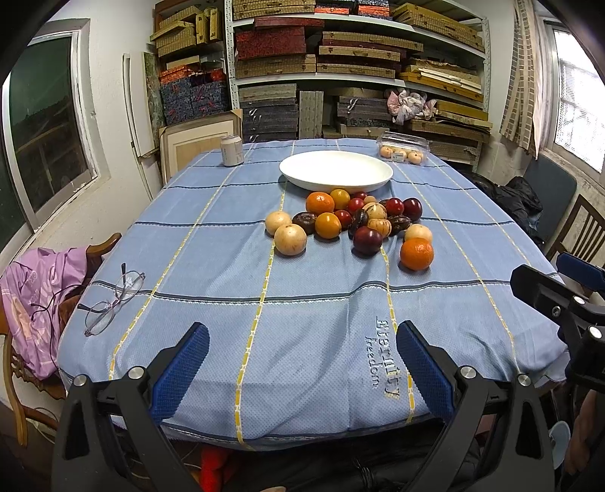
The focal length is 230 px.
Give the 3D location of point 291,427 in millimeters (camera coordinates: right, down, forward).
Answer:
(-10, 144, 159)

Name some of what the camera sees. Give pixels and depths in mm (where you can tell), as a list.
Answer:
- clear fruit box (404, 148)
- white plate (335, 170): 552 mm
- worktop (212, 265): 311 mm
- can (231, 150): 596 mm

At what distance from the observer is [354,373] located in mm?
186

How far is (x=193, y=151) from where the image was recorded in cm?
138.1

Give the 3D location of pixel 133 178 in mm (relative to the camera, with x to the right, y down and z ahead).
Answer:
(-1158, -534, 1199)

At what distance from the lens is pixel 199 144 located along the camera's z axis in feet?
4.468

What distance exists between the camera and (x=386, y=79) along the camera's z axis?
3.778 feet

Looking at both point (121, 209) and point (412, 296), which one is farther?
point (121, 209)

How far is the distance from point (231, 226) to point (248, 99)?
1398 millimetres

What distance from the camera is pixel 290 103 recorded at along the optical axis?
1.321m

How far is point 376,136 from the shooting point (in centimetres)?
142.6

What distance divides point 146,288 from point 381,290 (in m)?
0.314

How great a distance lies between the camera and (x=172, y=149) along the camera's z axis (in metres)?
1.360

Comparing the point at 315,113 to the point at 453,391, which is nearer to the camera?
the point at 453,391

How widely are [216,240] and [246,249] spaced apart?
6.2 cm

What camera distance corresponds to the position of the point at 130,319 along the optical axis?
0.761 ft

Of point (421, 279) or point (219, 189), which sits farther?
point (219, 189)

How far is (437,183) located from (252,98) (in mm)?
1375
